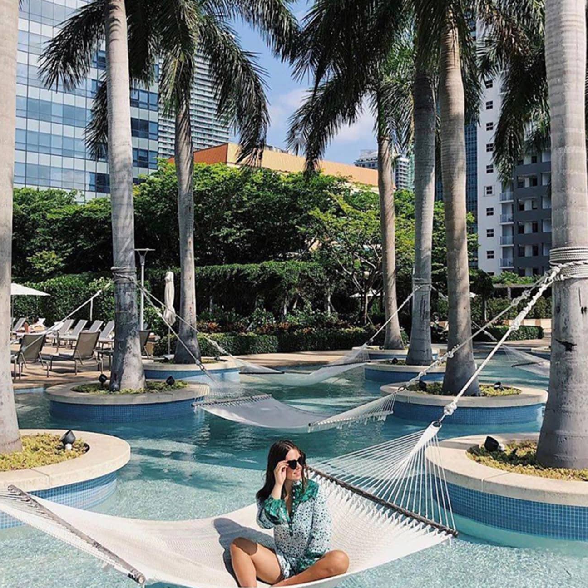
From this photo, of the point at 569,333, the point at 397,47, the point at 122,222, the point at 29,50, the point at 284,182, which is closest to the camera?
the point at 569,333

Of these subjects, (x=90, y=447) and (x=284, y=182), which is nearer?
(x=90, y=447)

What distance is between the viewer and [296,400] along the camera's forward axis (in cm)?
1148

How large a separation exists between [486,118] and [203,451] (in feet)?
213

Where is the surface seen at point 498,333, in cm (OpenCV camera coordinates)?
(711, 137, 2363)

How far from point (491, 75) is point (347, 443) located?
428 inches

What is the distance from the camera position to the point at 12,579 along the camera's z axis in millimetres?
4163

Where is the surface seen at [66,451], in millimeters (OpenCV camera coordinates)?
(-1953, 1350, 5818)

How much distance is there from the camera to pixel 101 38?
12383 mm

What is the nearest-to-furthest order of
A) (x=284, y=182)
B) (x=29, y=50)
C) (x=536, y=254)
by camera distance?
(x=284, y=182), (x=29, y=50), (x=536, y=254)

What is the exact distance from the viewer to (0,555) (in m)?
4.53

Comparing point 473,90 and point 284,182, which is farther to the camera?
point 284,182

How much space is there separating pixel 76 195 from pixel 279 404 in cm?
3949

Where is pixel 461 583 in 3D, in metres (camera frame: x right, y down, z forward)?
(1.03, 1.77, 4.18)

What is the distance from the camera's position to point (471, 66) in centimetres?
1245

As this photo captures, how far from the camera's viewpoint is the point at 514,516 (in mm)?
4870

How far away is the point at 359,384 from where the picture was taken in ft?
44.4

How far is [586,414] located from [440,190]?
57711mm

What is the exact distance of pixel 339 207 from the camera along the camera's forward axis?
2588 centimetres

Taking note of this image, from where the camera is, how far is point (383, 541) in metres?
3.71

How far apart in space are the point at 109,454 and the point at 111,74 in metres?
5.77

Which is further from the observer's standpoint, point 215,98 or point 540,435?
point 215,98

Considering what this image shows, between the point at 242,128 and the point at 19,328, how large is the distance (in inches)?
459
